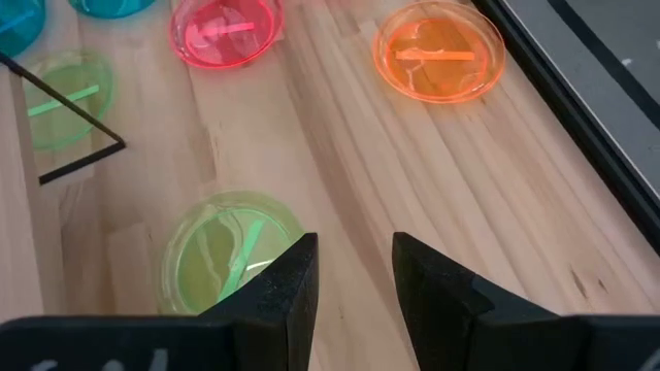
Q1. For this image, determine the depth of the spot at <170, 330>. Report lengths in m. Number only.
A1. 0.035

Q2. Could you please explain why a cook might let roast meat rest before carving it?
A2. Resting helps the meat keep more of its juices when it is cut.

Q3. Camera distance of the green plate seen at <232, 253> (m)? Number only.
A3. 0.352

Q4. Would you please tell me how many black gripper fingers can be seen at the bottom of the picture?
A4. Two gripper fingers

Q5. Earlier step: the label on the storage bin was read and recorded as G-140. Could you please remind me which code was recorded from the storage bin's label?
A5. Code G-140

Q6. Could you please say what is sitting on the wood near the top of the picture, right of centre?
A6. It is a shallow, see-through orange dish.

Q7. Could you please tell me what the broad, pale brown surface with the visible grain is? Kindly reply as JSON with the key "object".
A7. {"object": "wooden tabletop"}

